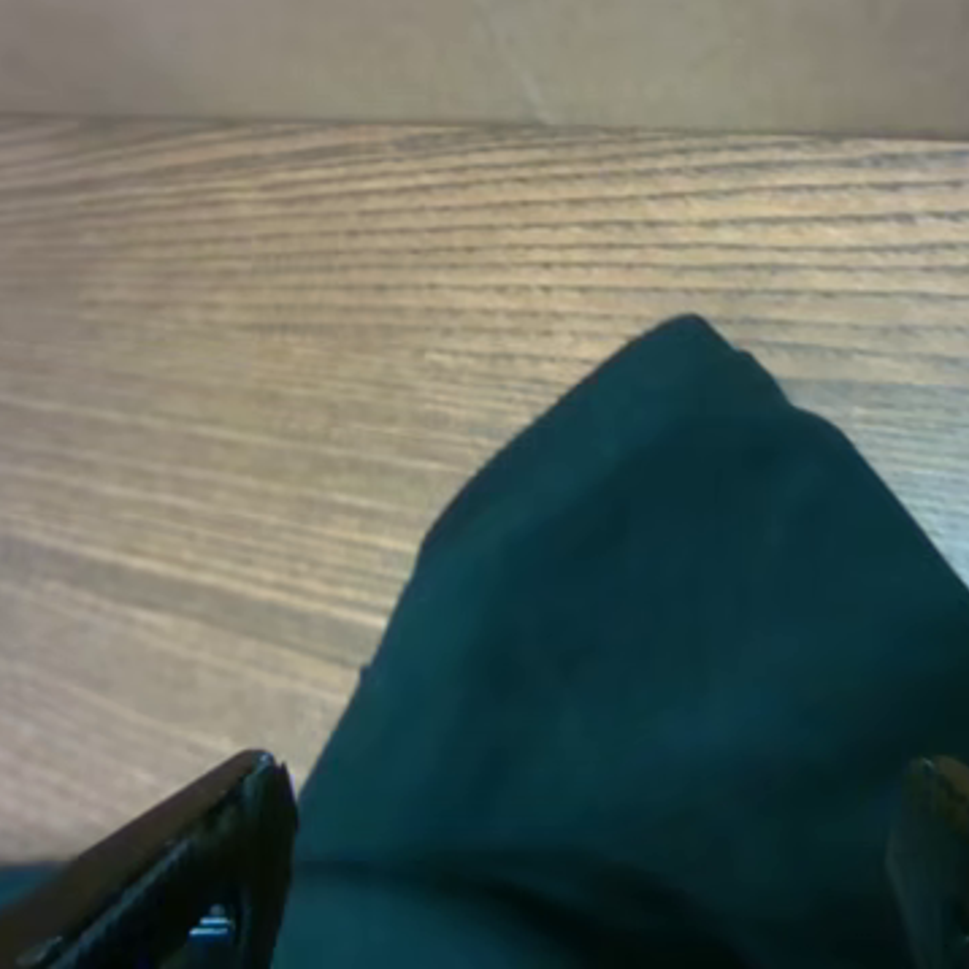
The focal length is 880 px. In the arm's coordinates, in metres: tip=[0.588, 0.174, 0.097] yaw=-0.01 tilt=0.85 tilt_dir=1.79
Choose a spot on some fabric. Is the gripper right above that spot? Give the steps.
Fabric: pixel (691, 642)
Going straight down, the gripper lands at: (712, 821)
Offset right in the image ≈ -0.002 m
Offset up in the image ≈ 0.038 m
Image right, in the arm's axes = (cos(yaw), sin(yaw)) = (cos(-0.01), sin(-0.01)) = (1.000, -0.010)
Image up, in the arm's axes = (-sin(yaw), cos(yaw)) = (0.010, 1.000)
Move = offset right × image right + offset up × image up = -0.002 × (1.000, -0.010) + 0.038 × (0.010, 1.000) = (-0.002, 0.038) m
Goal = tip + move = (0.588, 0.174) + (-0.002, 0.038) = (0.586, 0.212) m
Distance to move = √((-0.002)² + 0.038²) = 0.038 m
Lined up (within 0.02 m)? 0.038 ≥ 0.02, so no
